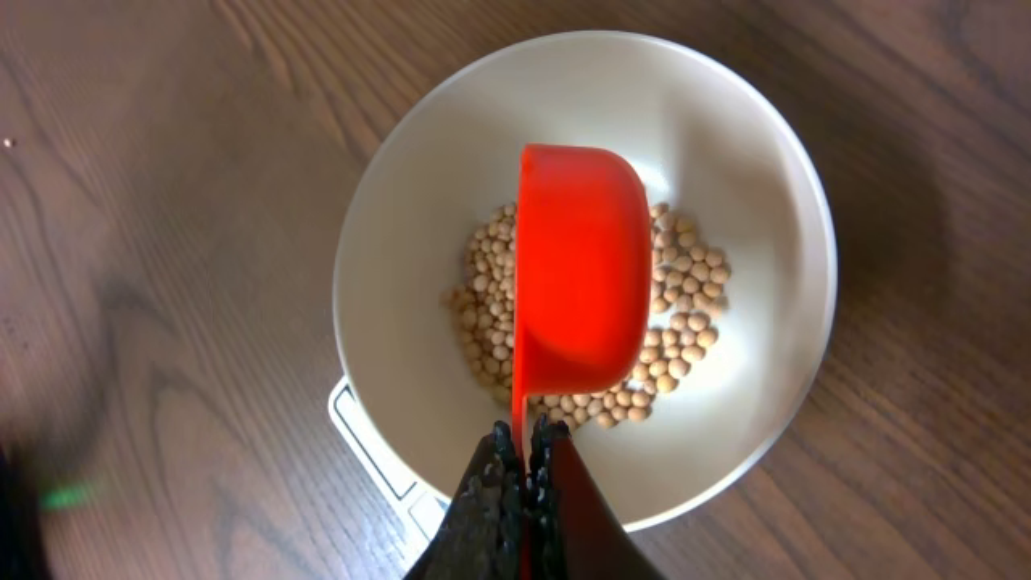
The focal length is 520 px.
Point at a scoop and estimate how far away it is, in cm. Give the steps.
Position in the image: (585, 226)
Edge pixels: (516, 299), (647, 303)
Apparent size = √((647 - 516)² + (303 - 299)²) = 131 px
Real size ≈ 2.7 cm
Distance from the camera = focal length · real size / apparent size = 520 · 2.7 / 131 = 10.7 cm
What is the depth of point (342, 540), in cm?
29.3
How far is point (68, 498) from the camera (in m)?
0.376
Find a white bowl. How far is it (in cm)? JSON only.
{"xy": [617, 91], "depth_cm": 19.5}
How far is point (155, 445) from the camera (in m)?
0.355
